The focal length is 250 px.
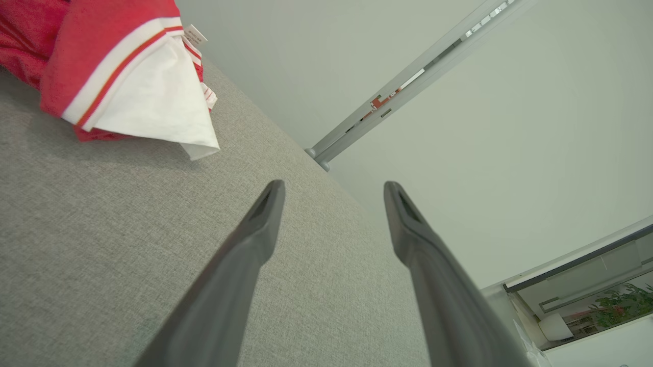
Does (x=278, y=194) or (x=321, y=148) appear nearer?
(x=278, y=194)

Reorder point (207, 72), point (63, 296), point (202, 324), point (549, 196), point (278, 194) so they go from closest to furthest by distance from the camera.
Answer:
point (202, 324) < point (278, 194) < point (63, 296) < point (207, 72) < point (549, 196)

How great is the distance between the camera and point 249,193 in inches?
10.63

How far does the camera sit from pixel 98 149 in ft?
0.60

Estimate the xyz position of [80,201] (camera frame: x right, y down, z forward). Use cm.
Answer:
(-16.1, 1.7, 15.7)

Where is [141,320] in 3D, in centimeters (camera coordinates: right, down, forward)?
(-11.3, 9.0, 14.8)

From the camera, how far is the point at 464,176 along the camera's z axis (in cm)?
80.9

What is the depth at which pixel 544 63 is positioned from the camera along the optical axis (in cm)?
62.2

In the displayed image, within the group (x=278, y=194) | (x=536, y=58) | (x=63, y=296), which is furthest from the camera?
(x=536, y=58)

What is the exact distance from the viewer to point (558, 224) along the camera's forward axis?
2.930 feet

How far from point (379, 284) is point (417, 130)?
0.51m

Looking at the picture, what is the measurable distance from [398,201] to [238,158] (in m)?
0.24

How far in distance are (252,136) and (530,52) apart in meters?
0.73

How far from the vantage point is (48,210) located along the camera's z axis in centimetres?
14.2

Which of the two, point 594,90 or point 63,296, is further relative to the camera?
point 594,90

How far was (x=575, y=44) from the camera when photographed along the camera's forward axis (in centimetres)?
59.2

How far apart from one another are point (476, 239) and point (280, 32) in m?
0.99

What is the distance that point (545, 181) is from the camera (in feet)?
2.63

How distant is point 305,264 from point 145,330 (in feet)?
0.51

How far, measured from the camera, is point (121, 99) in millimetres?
168

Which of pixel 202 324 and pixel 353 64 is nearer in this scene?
pixel 202 324

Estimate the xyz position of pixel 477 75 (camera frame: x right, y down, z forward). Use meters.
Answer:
(0.400, -0.264, 0.648)

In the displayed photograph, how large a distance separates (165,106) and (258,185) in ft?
0.42
